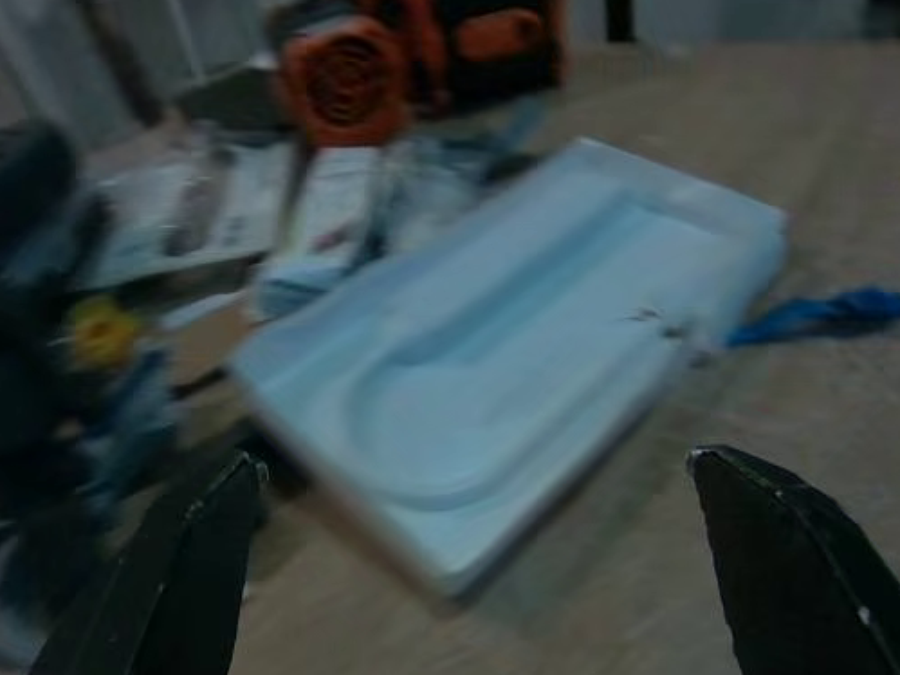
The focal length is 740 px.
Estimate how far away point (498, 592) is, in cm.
21.6
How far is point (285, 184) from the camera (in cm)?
39.6
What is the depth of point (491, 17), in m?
0.44
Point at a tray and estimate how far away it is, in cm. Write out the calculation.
Location: (511, 361)
Edges: (440, 234), (628, 429)
Apparent size = sqrt((628 - 440)**2 + (429 - 234)**2) = 271 px
Physical size ~ 10.1 cm
Distance = focal length * physical size / apparent size = 740 * 10.1 / 271 = 27.6 cm
